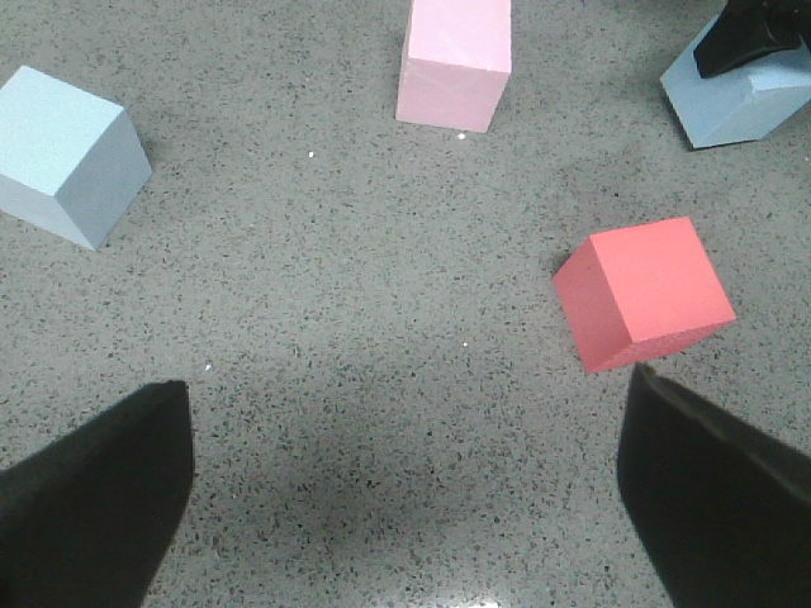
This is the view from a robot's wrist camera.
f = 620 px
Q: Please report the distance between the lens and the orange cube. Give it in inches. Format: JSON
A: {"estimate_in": 13}
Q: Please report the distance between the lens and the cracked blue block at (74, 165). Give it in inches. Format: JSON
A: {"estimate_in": 12}
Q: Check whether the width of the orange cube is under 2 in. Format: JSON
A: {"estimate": false}
